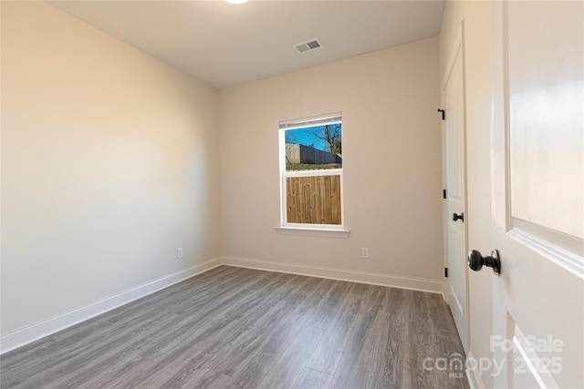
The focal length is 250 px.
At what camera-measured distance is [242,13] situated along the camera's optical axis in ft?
7.52

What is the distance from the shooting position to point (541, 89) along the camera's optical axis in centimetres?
44

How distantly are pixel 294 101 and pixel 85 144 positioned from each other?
2397 millimetres

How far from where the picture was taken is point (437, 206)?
2.69 metres

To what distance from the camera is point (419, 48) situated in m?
2.75

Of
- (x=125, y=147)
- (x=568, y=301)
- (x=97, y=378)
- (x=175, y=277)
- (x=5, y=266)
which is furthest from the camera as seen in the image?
(x=175, y=277)

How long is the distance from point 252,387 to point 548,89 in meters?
1.81

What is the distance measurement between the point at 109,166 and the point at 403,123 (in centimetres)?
319

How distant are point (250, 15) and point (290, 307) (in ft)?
9.27

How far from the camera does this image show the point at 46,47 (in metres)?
2.11

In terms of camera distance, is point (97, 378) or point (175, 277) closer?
point (97, 378)

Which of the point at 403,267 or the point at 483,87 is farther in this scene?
the point at 403,267

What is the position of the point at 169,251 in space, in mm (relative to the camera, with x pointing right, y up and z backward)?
(-1555, -728, -3152)

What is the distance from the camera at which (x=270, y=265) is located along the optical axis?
3.62 metres

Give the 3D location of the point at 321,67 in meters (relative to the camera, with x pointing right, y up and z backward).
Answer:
(0.39, 1.65, -3.24)

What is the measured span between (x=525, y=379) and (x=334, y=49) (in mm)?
3152

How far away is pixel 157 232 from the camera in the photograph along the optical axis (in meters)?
3.01

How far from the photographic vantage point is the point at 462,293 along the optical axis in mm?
1757

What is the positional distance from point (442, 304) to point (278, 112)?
299 centimetres

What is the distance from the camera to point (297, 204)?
11.8 ft

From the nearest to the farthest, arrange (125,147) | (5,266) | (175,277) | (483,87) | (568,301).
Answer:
(568,301)
(483,87)
(5,266)
(125,147)
(175,277)

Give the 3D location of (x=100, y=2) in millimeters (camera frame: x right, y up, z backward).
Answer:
(-1634, 1646, -2127)
